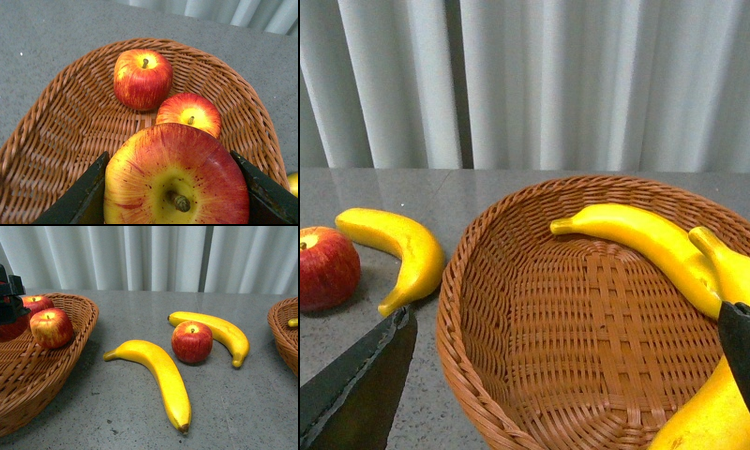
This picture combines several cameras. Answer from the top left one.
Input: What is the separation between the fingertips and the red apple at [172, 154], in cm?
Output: 2.6 cm
